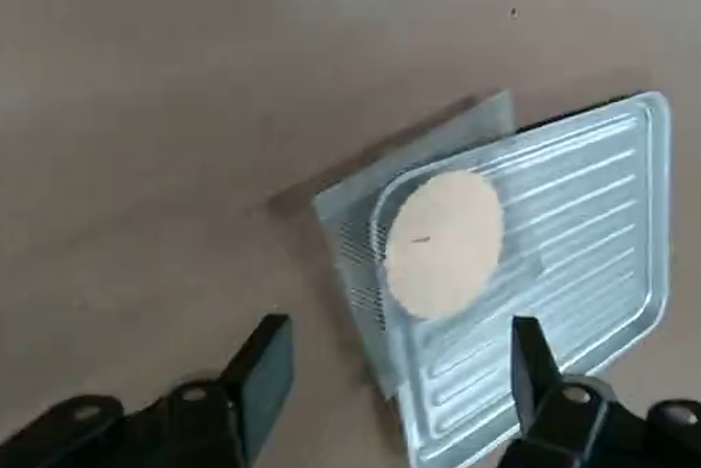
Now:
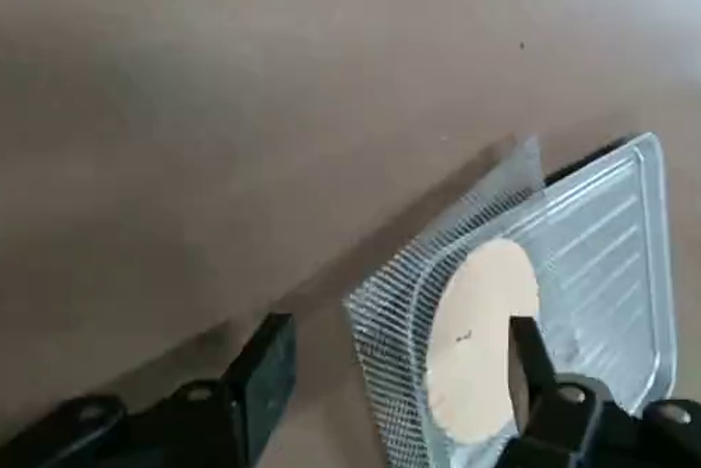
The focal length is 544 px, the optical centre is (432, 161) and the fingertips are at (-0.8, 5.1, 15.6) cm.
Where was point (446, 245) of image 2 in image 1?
[408, 170]
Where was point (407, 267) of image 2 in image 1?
[371, 184]
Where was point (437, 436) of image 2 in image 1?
[394, 306]
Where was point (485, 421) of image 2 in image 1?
[440, 305]
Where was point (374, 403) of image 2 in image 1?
[339, 272]
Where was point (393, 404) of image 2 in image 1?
[358, 278]
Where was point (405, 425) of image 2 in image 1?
[367, 294]
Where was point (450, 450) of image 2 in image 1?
[407, 319]
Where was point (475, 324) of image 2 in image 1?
[433, 233]
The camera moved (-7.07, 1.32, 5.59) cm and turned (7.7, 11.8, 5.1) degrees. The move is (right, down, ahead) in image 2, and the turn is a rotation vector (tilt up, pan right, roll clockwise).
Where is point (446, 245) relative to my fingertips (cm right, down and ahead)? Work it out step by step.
In image 1: (408, 170)
Lens distortion: small
With the camera's turn undone = (408, 170) rotated by (-7.7, -11.8, -5.1) degrees = (296, 253)
Shift in x = 296 - 446 = -150 px
Pixels from centre = 296 - 432 = -136 px
Depth = (focal length * move right - pixels from centre * move ahead) / shift = (544 * (-7.07) - (-136) * 5.59) / (-150) = (-3846.08 - (-760.24)) / (-150) = -3085.84 / (-150) = 20.6 cm
Right of the camera = (x - centre x) * depth / focal length = (446 - 432) * 20.6 / 544 = 0.5 cm
Down from the camera = (y - centre y) * depth / focal length = (245 - 161) * 20.6 / 544 = 3.2 cm
From the fingertips = (right, down, depth) - fingertips = (0.5, 3.2, 20.6) - (-0.8, 5.1, 15.6) = (1.3, -1.9, 5.0) cm
Is that point where the fingertips would close? no
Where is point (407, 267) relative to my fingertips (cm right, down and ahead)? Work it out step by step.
In image 1: (371, 184)
Lens distortion: small
With the camera's turn undone = (371, 184) rotated by (-7.7, -11.8, -5.1) degrees = (257, 272)
Shift in x = 257 - 407 = -150 px
Pixels from centre = 257 - 432 = -175 px
Depth = (focal length * move right - pixels from centre * move ahead) / shift = (544 * (-7.07) - (-175) * 5.59) / (-150) = (-3846.08 - (-978.25)) / (-150) = -2867.83 / (-150) = 19.1 cm
Right of the camera = (x - centre x) * depth / focal length = (407 - 432) * 19.1 / 544 = -0.9 cm
Down from the camera = (y - centre y) * depth / focal length = (267 - 161) * 19.1 / 544 = 3.7 cm
From the fingertips = (right, down, depth) - fingertips = (-0.9, 3.7, 19.1) - (-0.8, 5.1, 15.6) = (-0.1, -1.4, 3.5) cm
Is that point where the fingertips would close? no
